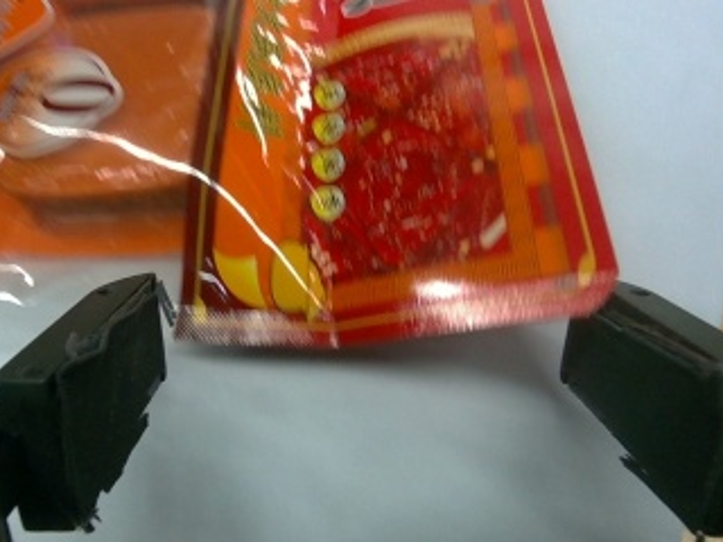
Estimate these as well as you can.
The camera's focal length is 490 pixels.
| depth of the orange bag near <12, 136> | 117 millimeters |
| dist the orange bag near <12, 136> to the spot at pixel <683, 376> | 148 millimeters |
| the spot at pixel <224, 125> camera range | 119 millimeters |
